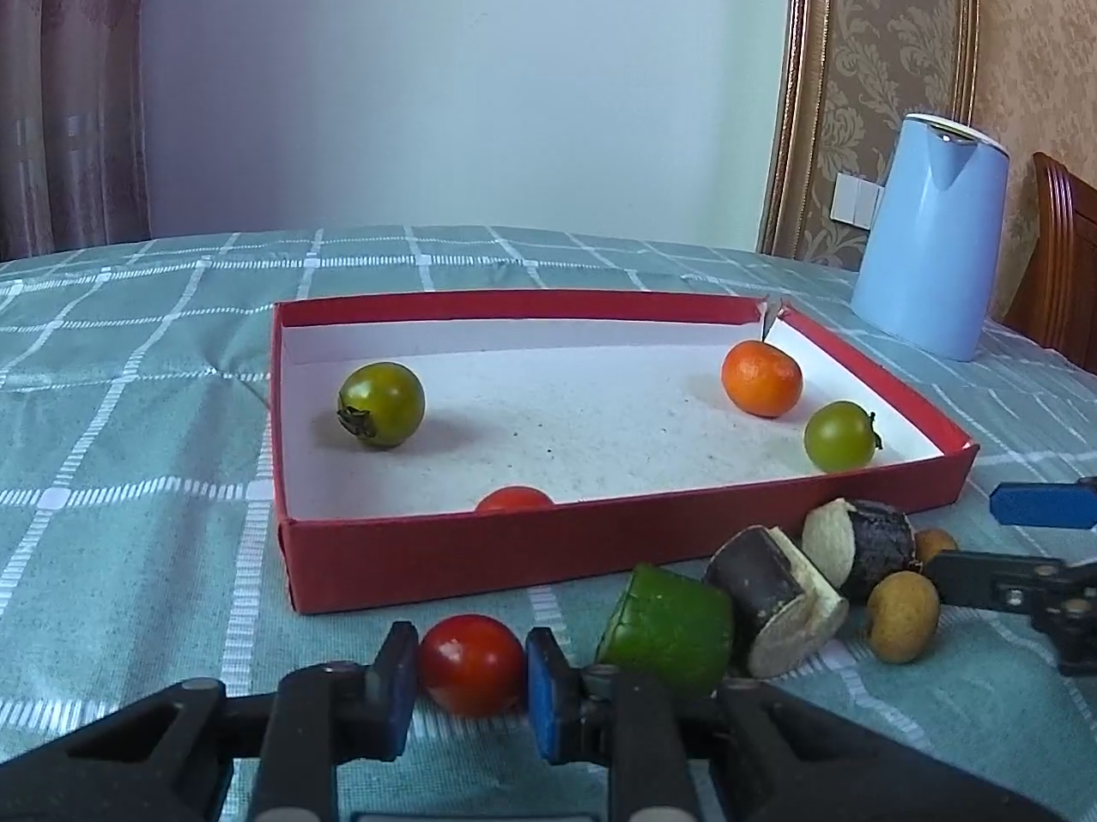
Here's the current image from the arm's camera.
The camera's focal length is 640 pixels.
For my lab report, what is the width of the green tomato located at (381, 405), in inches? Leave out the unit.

1.3

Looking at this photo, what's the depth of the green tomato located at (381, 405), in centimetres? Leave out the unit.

23.9

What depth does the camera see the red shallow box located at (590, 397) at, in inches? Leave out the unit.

12.1

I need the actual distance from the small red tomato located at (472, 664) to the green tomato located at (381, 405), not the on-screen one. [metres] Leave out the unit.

0.128

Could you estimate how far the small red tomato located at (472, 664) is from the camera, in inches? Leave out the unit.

5.4

